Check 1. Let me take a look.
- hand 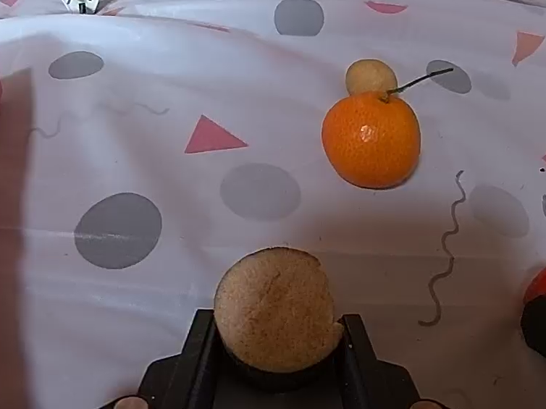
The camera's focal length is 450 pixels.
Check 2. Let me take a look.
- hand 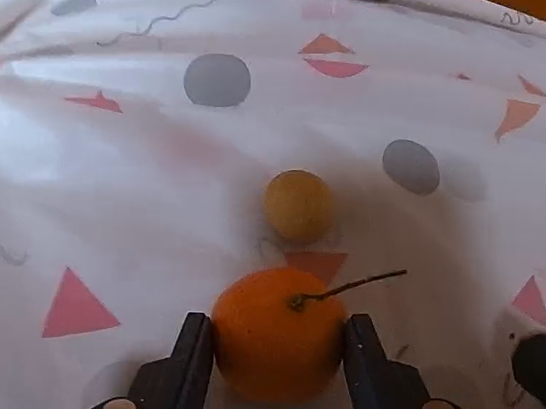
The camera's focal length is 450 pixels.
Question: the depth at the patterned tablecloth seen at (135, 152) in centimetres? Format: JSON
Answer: {"answer_cm": 17.2}

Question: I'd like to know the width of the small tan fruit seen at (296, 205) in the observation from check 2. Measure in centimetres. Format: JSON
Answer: {"answer_cm": 2.6}

